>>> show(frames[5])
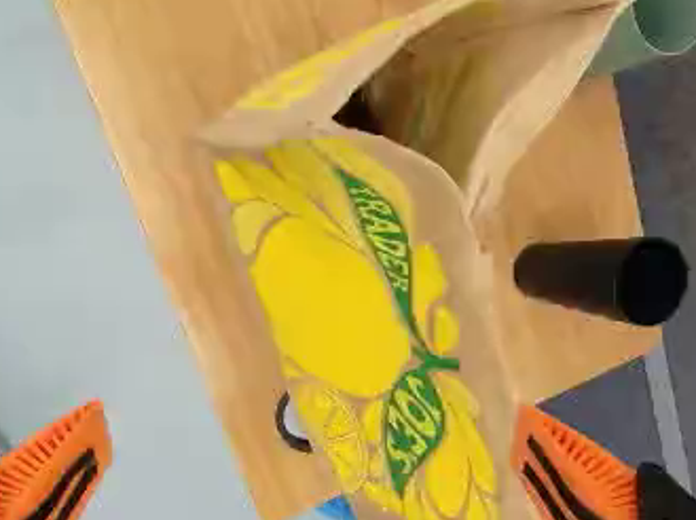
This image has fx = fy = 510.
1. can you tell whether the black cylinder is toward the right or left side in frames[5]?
Right.
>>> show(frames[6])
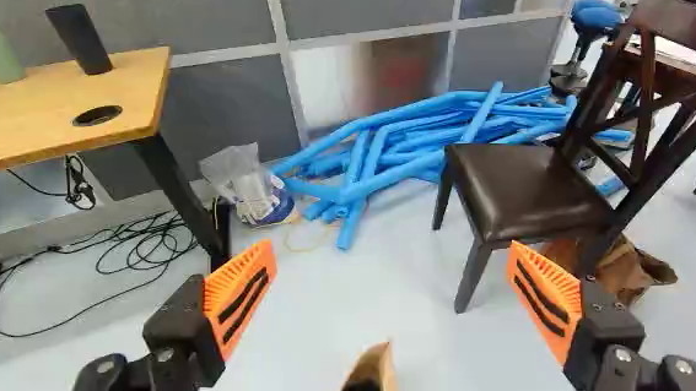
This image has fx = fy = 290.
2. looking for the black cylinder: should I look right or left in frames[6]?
Left.
